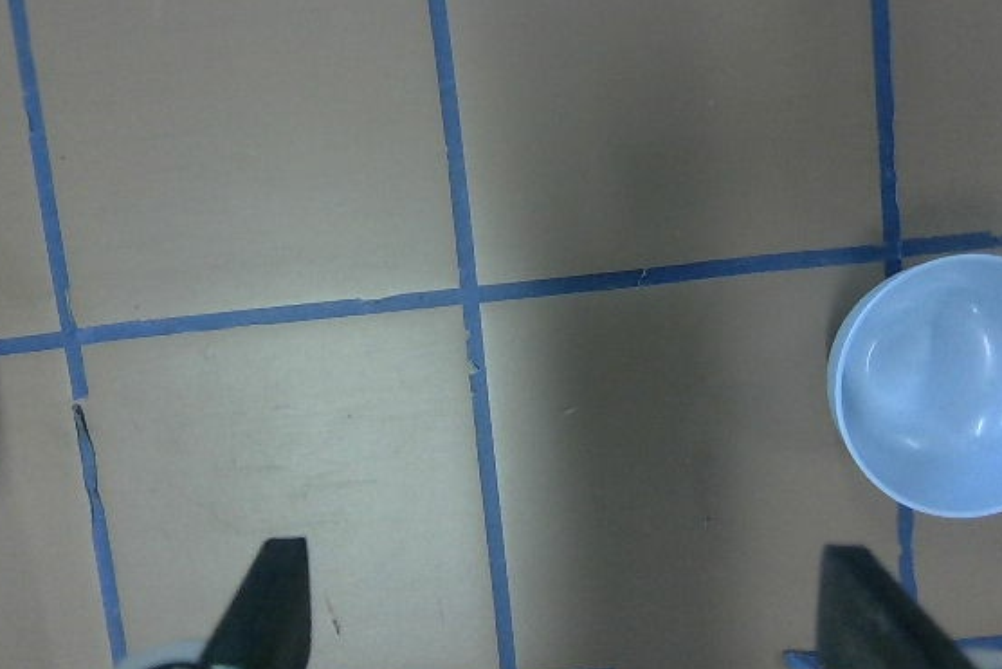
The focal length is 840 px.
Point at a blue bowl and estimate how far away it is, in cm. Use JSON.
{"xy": [934, 366], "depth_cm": 47.9}
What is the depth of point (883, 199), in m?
0.47
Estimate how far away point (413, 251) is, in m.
0.49
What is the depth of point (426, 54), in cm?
47.5
